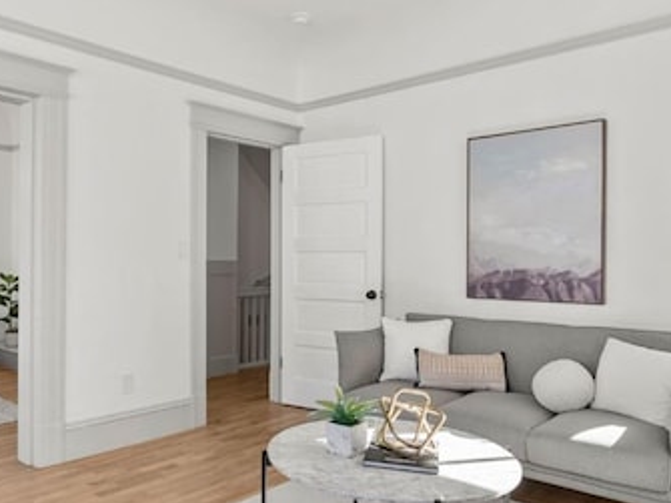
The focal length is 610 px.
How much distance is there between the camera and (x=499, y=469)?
2.29 meters

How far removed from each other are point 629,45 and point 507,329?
178cm

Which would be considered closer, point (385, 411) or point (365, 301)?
point (385, 411)

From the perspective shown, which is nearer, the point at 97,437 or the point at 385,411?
the point at 385,411

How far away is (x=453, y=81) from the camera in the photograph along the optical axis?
14.6 feet

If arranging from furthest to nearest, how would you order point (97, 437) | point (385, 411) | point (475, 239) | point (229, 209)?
point (229, 209) → point (475, 239) → point (97, 437) → point (385, 411)

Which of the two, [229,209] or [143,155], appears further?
[229,209]

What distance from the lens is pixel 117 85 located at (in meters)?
3.82

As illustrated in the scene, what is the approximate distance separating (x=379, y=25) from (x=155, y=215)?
7.39 ft

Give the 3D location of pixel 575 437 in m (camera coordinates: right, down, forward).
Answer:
(1.06, 0.84, 2.88)

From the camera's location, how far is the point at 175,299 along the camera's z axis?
4187mm

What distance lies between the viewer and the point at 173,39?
4.16m

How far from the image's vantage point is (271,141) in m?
5.03

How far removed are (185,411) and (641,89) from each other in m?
3.50

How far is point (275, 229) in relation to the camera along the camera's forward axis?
5.17 metres

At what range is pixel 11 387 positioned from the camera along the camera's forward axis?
5.40m

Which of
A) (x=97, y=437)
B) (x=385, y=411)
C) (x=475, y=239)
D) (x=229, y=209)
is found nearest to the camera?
(x=385, y=411)

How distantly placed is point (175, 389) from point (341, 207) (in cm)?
187

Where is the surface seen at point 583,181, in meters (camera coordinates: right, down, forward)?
(1.46, -0.42, 3.88)

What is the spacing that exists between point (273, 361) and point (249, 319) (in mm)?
1760

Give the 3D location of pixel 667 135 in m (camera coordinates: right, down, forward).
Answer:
(1.80, -0.64, 3.63)

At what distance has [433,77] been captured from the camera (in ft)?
14.8

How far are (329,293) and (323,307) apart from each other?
13 centimetres
